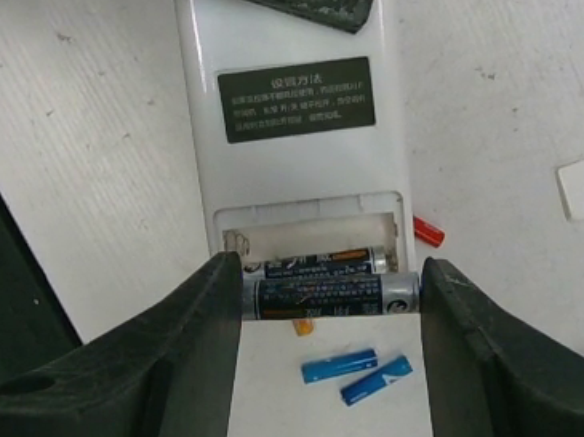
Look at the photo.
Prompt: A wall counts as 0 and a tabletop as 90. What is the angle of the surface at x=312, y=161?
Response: around 82 deg

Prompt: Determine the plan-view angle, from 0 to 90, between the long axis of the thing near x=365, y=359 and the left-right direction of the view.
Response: around 10 deg

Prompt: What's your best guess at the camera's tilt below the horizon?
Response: around 80 deg

